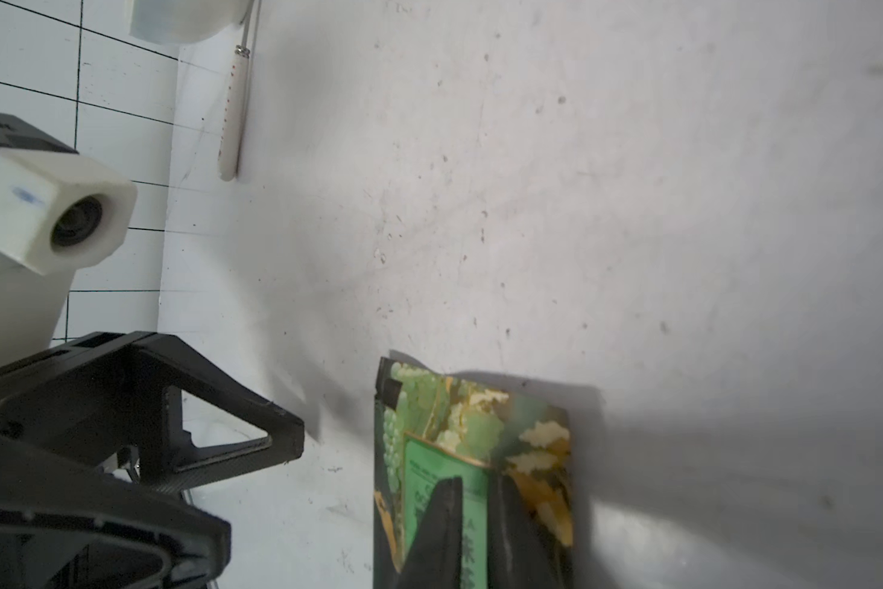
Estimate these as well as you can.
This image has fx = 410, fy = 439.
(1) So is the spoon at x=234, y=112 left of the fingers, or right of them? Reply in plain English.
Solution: To bring the tool in line with the spoon at x=234, y=112, nudge it left.
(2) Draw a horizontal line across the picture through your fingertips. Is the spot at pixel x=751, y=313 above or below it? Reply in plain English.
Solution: The spot at pixel x=751, y=313 appears above the fingertips in the picture.
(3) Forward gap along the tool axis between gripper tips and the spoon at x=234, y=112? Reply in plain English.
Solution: In the pointing direction, the distance still to close between the jaws and the spoon at x=234, y=112 is 0.238 m.
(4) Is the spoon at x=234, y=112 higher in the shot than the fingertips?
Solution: Yes.
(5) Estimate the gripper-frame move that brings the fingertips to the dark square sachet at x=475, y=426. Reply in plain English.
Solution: To touch the dark square sachet at x=475, y=426, the robot must shift its gripper 0.000 m to the left, 0.006 m up and 0.015 m forward.
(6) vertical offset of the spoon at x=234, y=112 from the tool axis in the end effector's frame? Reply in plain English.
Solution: Looking through the wrist camera, the vertical separation between the gripper's forward line and the spoon at x=234, y=112 is 0.052 m up.
